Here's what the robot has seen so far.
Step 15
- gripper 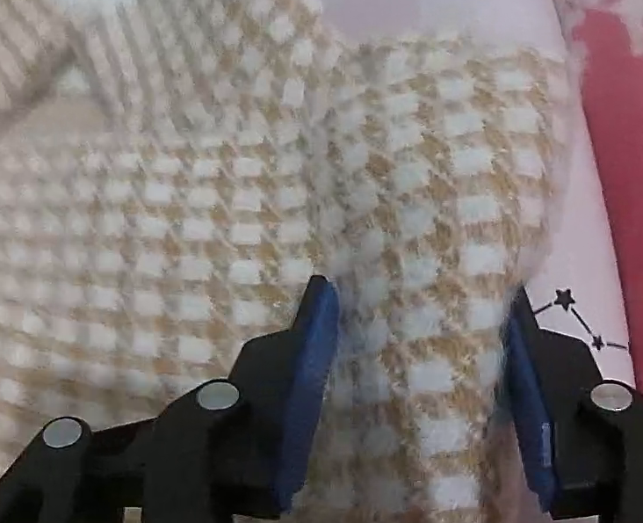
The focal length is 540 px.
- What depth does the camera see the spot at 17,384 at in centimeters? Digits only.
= 13.9
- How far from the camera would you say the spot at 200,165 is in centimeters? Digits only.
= 16.2
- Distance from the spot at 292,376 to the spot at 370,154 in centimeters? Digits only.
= 5.9
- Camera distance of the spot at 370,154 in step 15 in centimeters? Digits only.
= 12.5
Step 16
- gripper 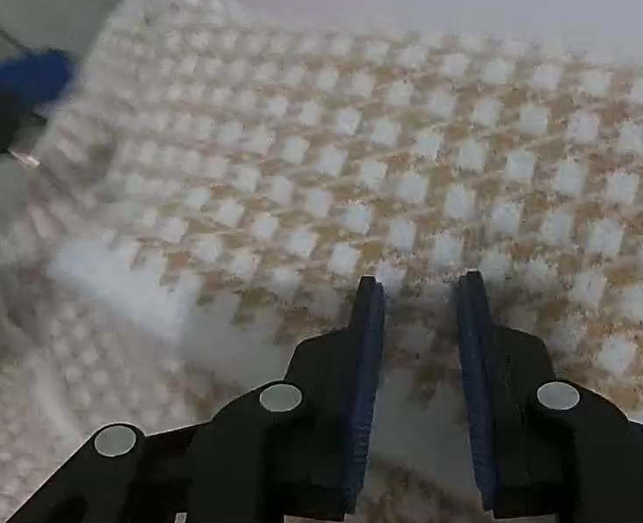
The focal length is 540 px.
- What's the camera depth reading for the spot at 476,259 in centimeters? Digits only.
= 12.5
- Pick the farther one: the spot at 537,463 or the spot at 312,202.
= spot at 312,202
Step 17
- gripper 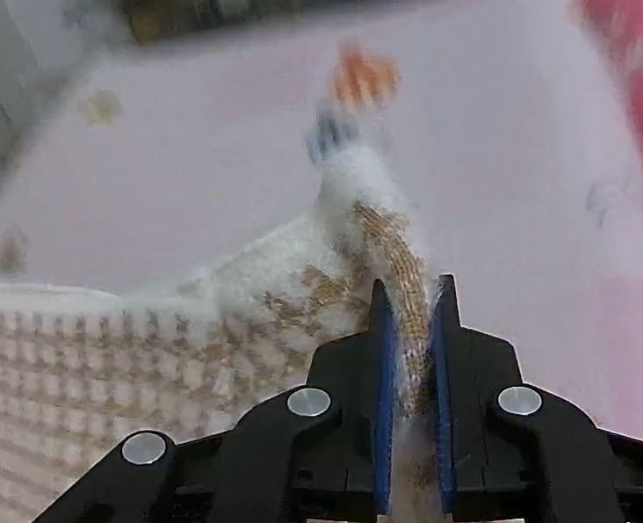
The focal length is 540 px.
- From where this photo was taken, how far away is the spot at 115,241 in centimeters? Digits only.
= 38.4
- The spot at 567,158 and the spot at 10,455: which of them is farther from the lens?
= spot at 567,158
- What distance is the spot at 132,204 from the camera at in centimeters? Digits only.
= 40.6
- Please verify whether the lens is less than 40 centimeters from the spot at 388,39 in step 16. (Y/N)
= Y.
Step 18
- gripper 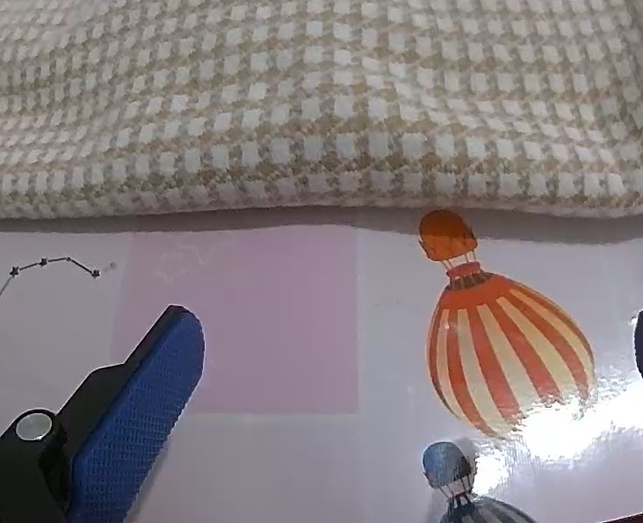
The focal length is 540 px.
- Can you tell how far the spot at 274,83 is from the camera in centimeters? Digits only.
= 18.4
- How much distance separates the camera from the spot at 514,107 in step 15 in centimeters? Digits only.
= 11.5
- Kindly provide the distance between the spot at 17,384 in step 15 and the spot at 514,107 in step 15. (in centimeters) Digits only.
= 15.6
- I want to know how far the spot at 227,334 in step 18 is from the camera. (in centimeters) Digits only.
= 18.5
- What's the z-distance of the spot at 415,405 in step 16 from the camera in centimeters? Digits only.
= 13.0
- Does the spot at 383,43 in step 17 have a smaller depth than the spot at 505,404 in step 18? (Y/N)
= N.
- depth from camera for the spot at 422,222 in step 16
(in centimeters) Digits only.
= 13.5
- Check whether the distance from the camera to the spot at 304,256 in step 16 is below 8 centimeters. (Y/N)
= N.
